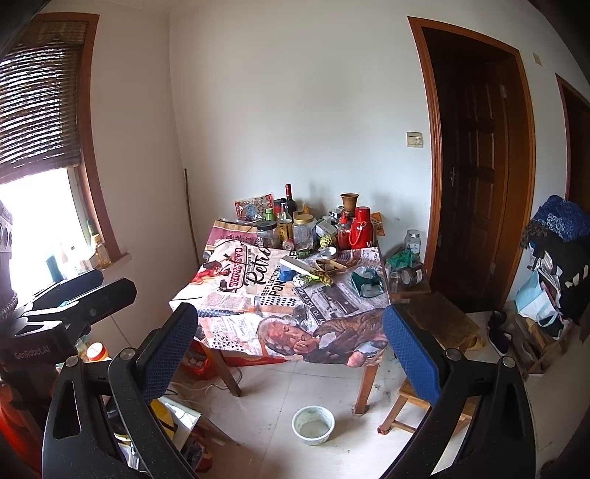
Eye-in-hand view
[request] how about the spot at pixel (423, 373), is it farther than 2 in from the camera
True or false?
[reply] True
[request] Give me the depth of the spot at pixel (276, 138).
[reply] 114.0 cm
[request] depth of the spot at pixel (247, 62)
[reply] 96.6 cm
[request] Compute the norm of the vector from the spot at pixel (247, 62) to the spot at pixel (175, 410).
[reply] 168.1 cm
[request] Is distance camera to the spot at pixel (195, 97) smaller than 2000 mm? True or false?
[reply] True
